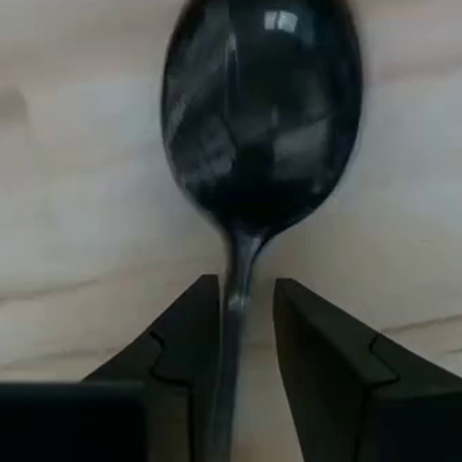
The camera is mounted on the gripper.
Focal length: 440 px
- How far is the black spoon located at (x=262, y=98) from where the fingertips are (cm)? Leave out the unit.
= 4.7
